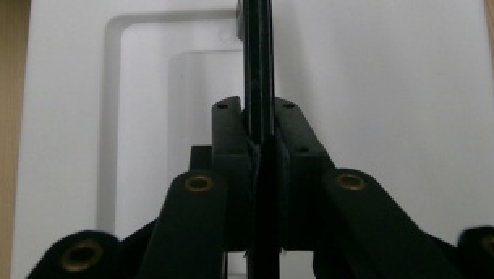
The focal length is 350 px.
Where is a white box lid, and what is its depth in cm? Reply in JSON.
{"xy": [381, 28], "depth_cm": 12.7}
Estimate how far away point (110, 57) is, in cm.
13.2
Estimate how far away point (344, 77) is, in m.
0.12
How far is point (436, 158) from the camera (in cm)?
11.3
